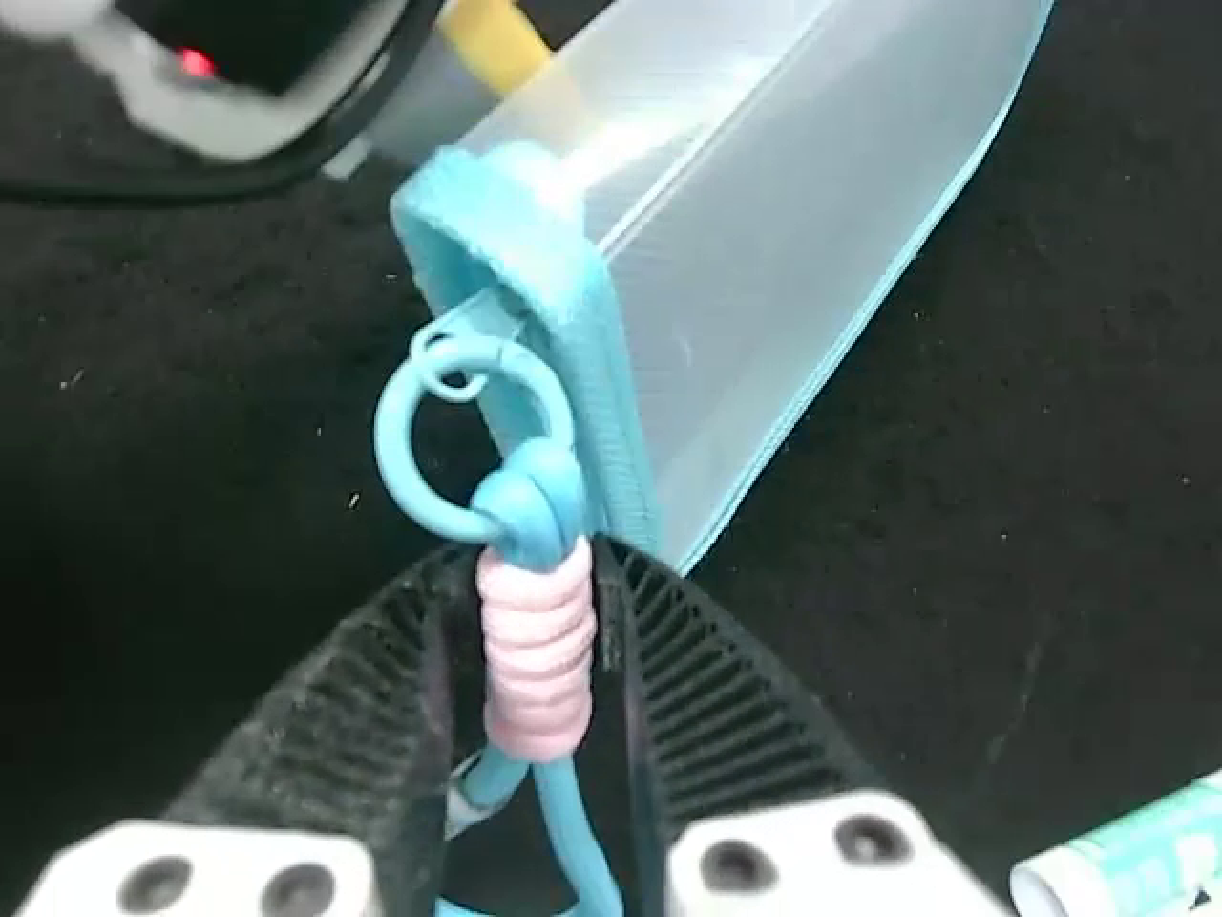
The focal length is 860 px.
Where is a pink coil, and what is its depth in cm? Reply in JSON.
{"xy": [541, 625], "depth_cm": 11.8}
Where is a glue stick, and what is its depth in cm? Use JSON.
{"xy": [1142, 864], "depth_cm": 22.0}
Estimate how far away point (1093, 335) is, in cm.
27.2
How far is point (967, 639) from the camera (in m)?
0.230
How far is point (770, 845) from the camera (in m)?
0.072
